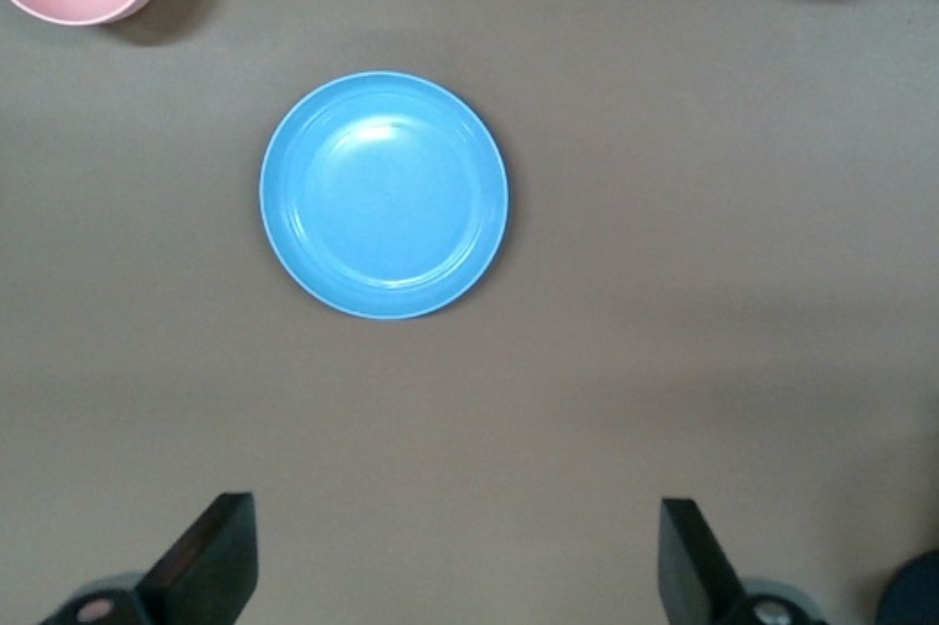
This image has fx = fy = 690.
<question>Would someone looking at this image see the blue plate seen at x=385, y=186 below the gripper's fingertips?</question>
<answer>No</answer>
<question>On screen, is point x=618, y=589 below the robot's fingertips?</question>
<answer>Yes</answer>
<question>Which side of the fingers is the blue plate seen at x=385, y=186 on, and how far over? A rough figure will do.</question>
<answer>Left 87 mm</answer>
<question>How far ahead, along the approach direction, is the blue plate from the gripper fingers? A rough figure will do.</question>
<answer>Approx. 413 mm</answer>
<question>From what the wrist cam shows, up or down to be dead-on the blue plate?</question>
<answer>Up</answer>
